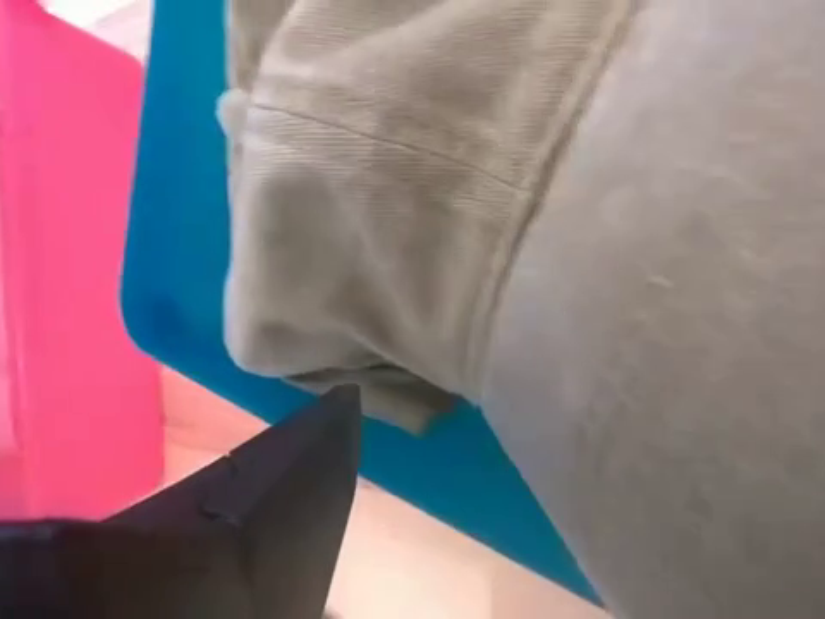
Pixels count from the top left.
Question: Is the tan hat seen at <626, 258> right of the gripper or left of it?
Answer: Right

